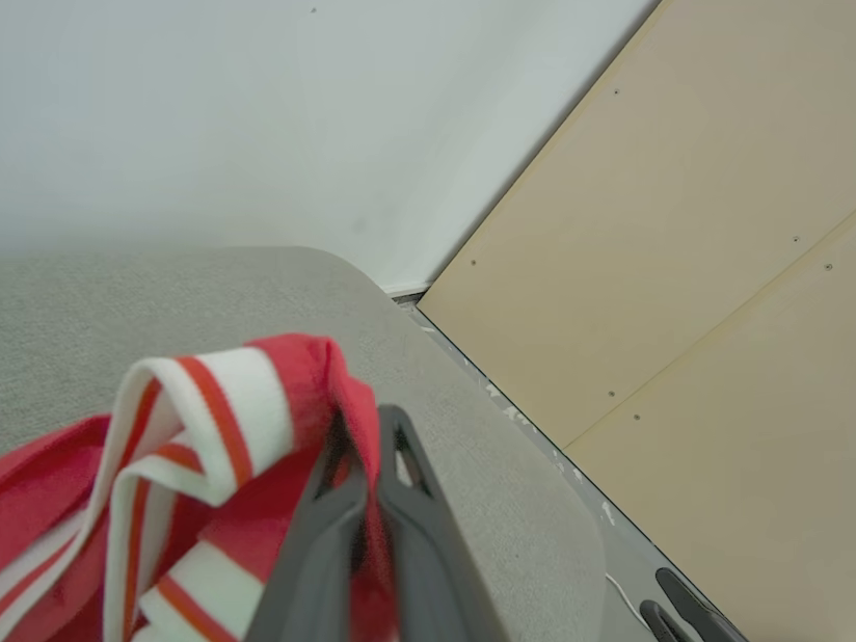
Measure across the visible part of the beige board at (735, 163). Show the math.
Physical span ≈ 52.7 cm
Endpoints: (629, 43), (810, 248)
Apparent span = √((810 - 629)² + (248 - 43)²) = 273 px
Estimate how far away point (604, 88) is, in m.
1.026
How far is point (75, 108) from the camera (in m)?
0.418
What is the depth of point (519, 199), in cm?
116.9
